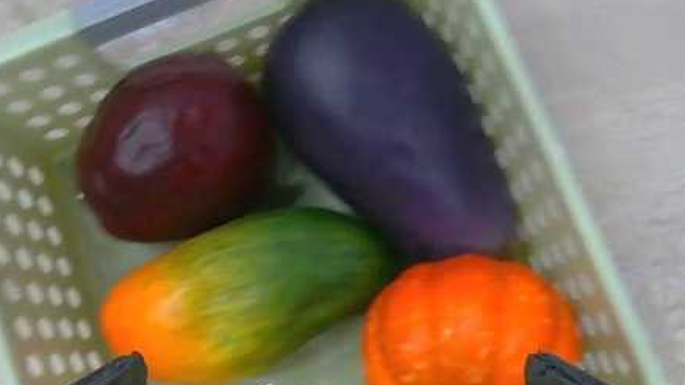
On the horizontal axis of the image, the purple eggplant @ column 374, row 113 is positioned relative to the gripper on the right.
Relative to the orange pumpkin @ column 466, row 312, the pale green basket @ column 11, row 97 is, in the camera's directions, 0.17 meters to the left, 0.08 meters up and 0.04 meters forward.
From the jaws, the dark red fruit @ column 177, row 151 is off to the left as seen in the photo.
The horizontal direction the pale green basket @ column 11, row 97 must move in the image to reach the orange-green fruit @ column 255, row 285 is right.
In image terms, the vertical direction the orange-green fruit @ column 255, row 285 must move to reach the pale green basket @ column 11, row 97 is up.
